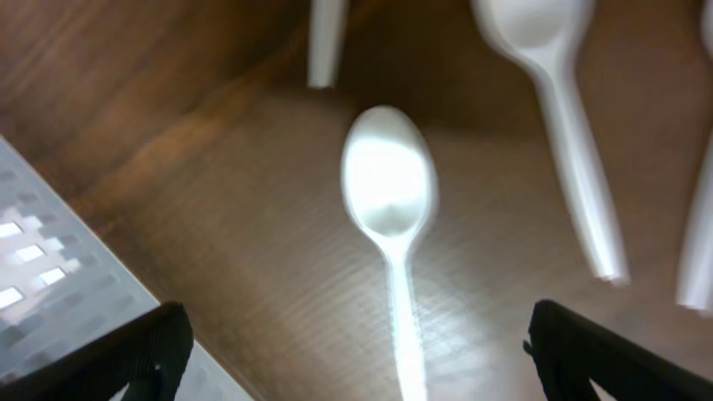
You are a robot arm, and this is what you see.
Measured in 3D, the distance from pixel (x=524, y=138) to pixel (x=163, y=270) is one hundred ninety millimetres.
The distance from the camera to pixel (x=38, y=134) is one hundred eighty-one millimetres.
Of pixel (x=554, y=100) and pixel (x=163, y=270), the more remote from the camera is pixel (x=163, y=270).
